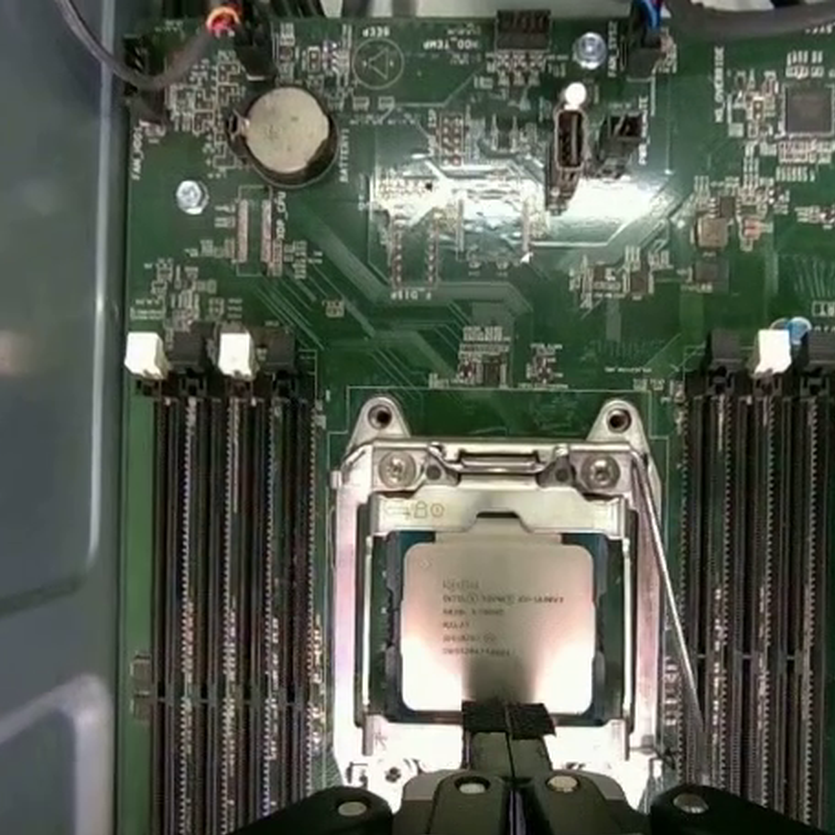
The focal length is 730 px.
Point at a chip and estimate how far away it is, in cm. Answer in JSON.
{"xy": [810, 105], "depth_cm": 16.9}
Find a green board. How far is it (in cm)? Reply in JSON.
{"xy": [422, 273], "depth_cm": 17.1}
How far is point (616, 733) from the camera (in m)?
0.163
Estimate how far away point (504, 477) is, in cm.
16.5
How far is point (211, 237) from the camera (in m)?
0.173
